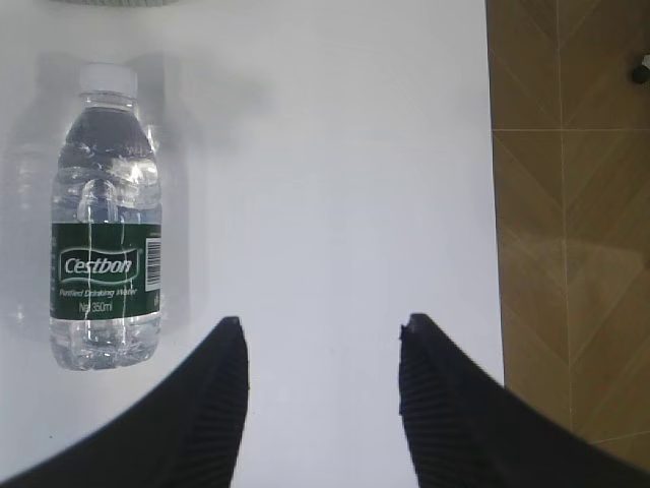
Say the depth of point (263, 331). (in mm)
About 361 mm.

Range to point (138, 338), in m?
About 0.293 m.

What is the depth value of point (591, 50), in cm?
About 128.1 cm.

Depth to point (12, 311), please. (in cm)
About 32.1 cm.

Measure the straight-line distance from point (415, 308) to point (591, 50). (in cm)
About 119.1 cm.

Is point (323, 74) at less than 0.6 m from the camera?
Yes.

